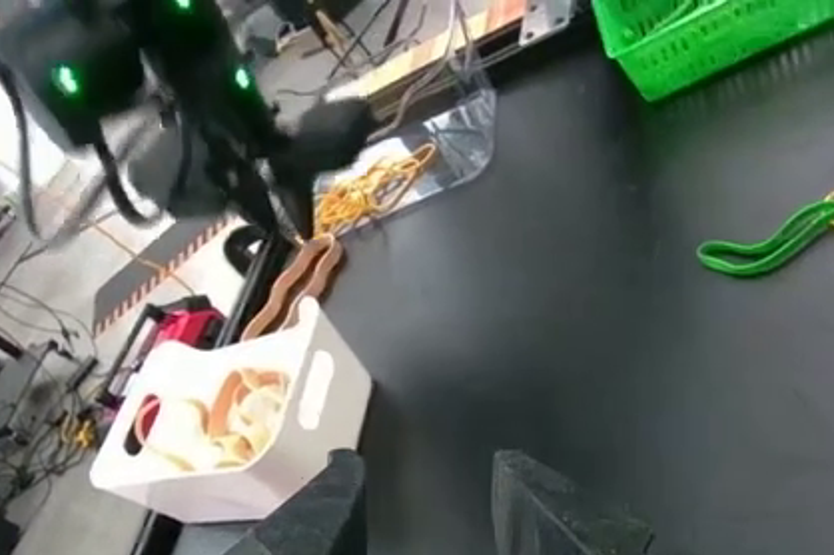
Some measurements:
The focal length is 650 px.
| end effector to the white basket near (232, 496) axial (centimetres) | 28.5 |
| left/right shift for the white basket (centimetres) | 10.6 to the left |
